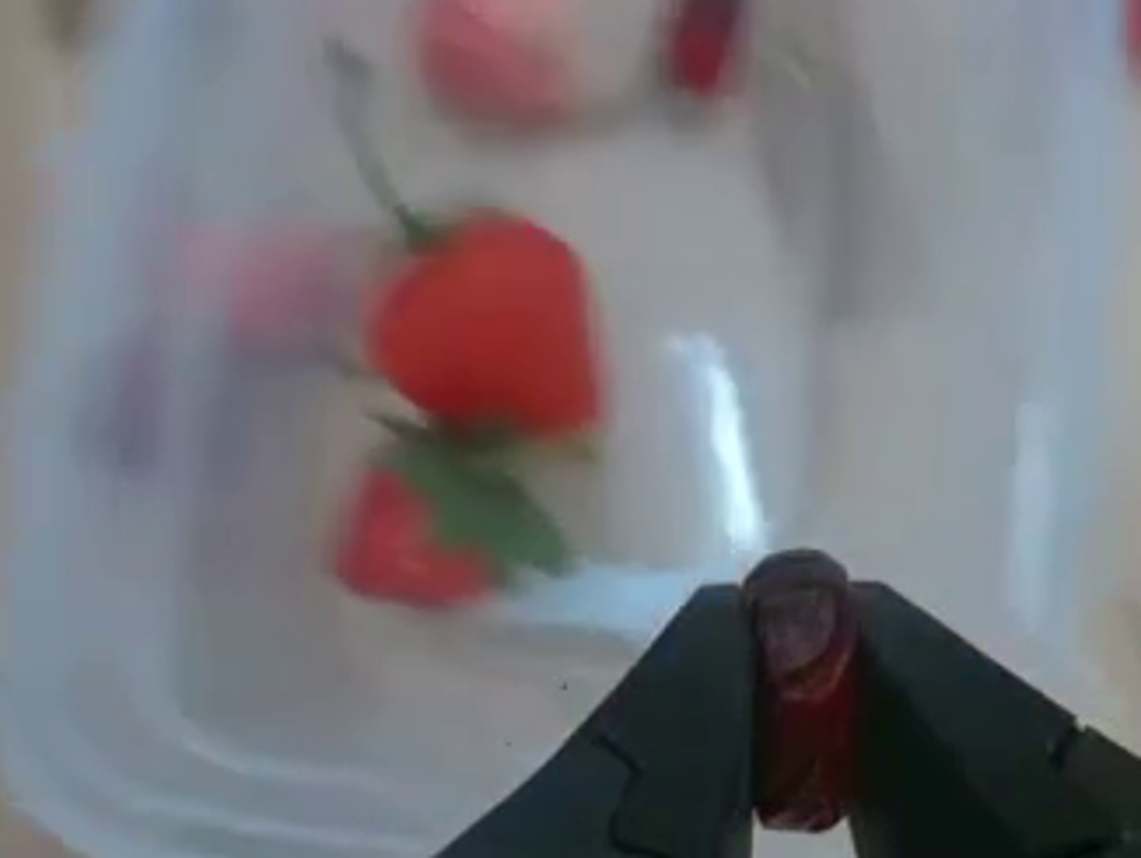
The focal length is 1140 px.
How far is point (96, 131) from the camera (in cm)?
22.0
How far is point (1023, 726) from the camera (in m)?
0.075
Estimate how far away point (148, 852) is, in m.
0.201
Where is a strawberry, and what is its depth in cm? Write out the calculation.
Position in the image: (449, 530)
Endpoints: (351, 501), (568, 555)
Size in pixels = √((568 − 351)² + (555 − 501)²) = 224 px
Real size ≈ 4.0 cm
Distance = focal length × real size ÷ size in pixels = 1140 × 4.0 ÷ 224 = 20.4 cm
